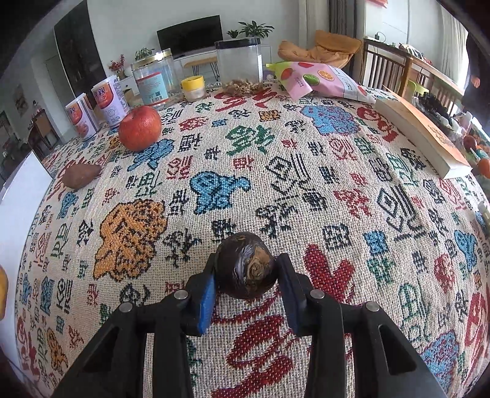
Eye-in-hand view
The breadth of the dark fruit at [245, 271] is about 0.035 meters.
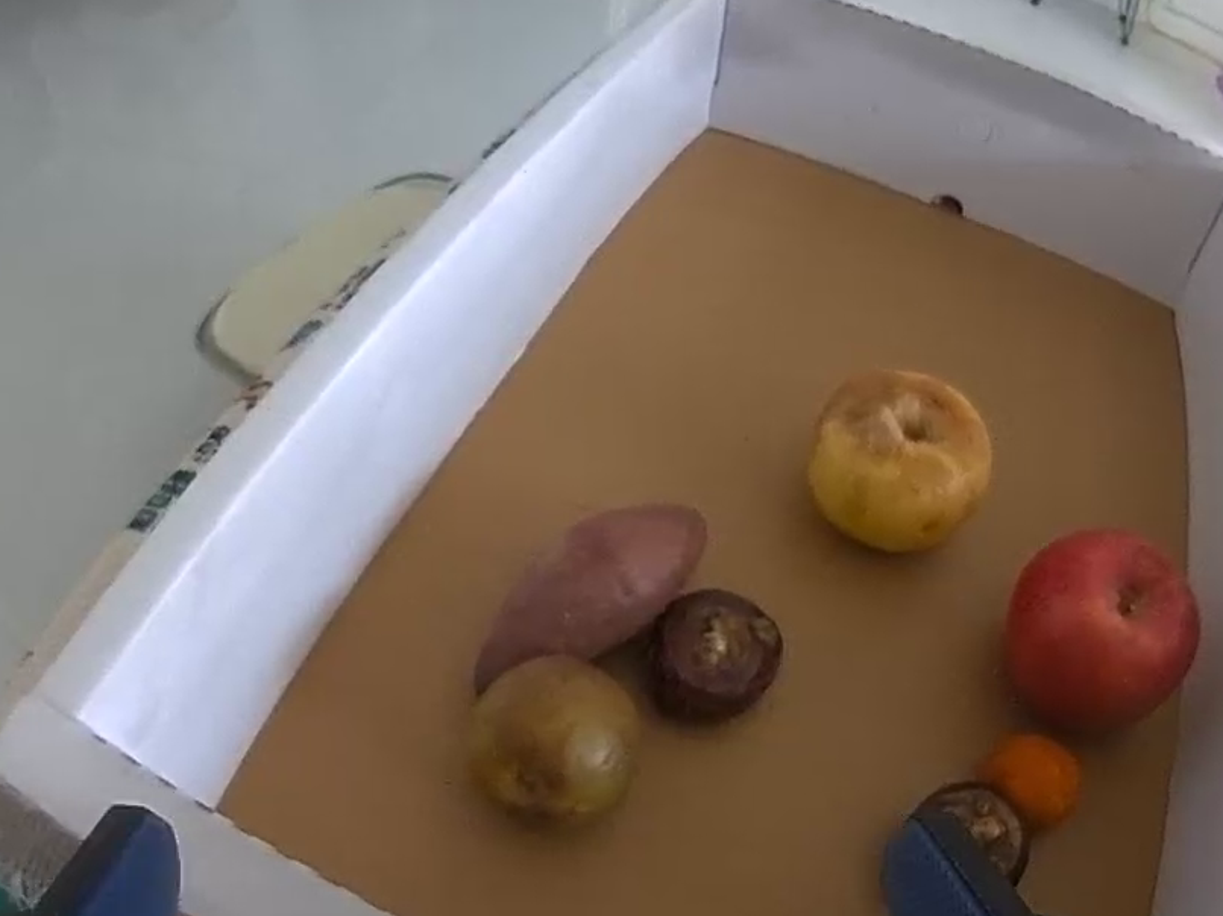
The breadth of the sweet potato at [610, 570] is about 0.035 meters.
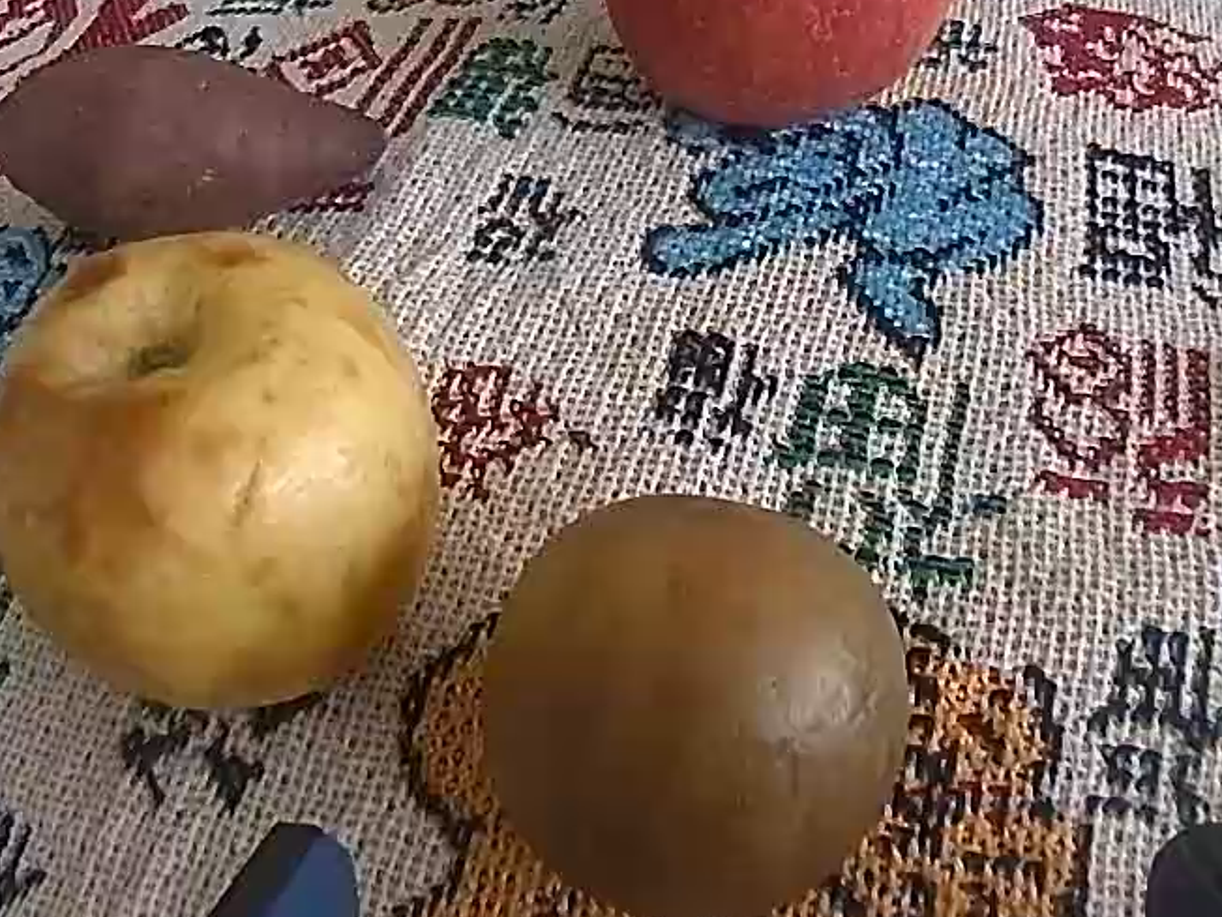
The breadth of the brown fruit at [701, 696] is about 0.045 meters.
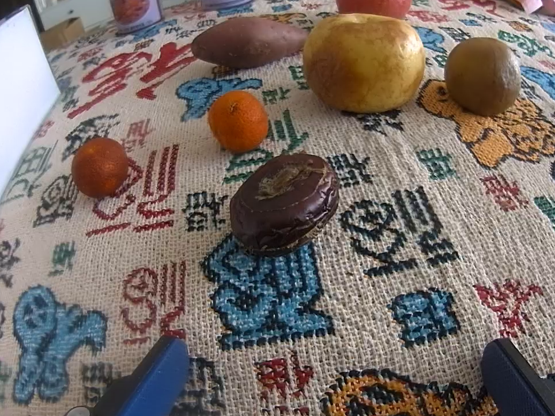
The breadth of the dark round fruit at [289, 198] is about 0.041 meters.
